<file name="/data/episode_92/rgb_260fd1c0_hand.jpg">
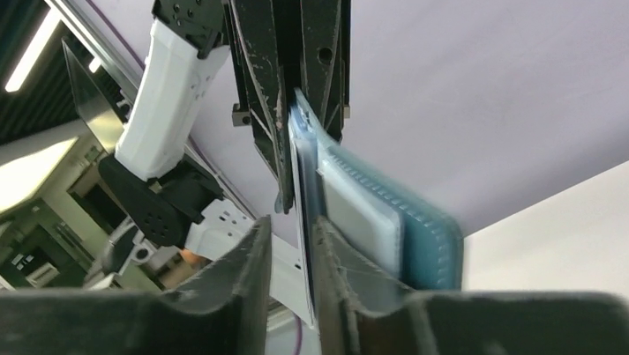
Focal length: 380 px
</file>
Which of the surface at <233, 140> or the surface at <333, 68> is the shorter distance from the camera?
surface at <333, 68>

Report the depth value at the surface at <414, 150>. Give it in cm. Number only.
67.4

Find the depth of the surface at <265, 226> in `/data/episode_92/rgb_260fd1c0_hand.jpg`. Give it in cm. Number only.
13.8

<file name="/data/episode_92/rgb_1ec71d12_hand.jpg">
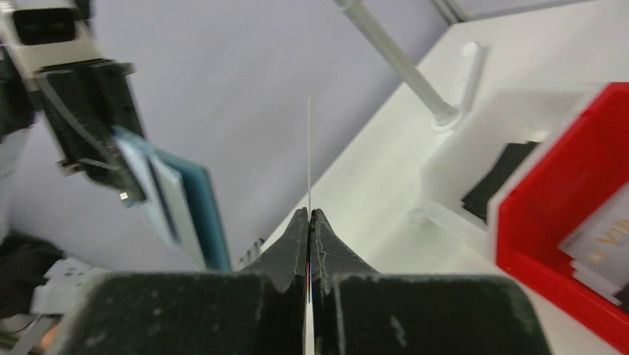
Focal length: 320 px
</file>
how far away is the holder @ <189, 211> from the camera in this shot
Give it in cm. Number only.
20.8

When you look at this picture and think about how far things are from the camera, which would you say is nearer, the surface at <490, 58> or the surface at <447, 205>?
surface at <447, 205>

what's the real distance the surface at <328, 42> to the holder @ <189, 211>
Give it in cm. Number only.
61.7

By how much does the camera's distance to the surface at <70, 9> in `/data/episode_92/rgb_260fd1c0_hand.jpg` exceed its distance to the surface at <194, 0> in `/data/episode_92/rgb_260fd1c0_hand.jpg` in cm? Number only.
41.8

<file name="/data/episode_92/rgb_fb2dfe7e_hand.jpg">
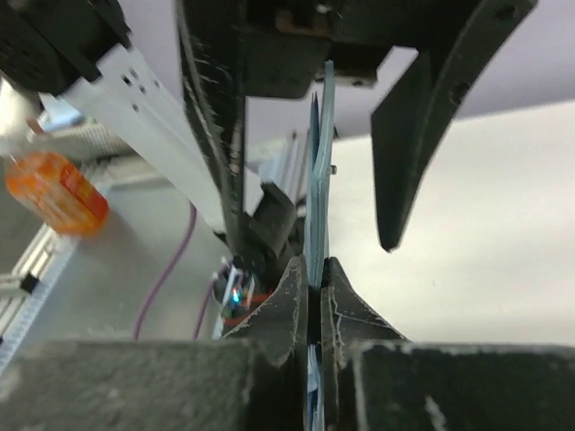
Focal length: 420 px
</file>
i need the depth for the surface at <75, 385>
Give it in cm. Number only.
3.3

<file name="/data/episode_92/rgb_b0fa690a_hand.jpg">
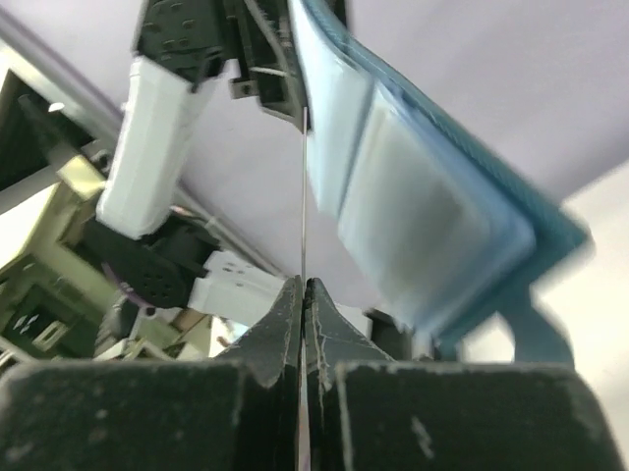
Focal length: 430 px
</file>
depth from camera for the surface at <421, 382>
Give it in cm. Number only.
3.3

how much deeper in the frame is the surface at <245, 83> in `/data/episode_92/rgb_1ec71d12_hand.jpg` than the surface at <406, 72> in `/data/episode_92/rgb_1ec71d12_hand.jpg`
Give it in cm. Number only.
26.3

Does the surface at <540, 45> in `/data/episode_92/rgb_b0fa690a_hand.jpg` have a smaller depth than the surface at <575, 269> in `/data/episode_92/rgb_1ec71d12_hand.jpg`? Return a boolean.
false

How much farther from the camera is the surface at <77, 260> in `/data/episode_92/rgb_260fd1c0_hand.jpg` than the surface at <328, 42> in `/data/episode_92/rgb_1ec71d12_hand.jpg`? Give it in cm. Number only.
397.2

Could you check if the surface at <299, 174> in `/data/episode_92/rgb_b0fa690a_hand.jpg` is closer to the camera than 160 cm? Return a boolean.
true

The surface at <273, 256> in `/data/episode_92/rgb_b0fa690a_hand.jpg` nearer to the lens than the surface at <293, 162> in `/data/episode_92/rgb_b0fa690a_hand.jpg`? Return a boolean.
false

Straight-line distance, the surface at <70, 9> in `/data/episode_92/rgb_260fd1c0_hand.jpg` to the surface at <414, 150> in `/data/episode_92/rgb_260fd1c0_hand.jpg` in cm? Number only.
70.5

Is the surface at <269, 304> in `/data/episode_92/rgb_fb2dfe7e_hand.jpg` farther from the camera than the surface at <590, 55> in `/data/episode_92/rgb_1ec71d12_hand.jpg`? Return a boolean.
false

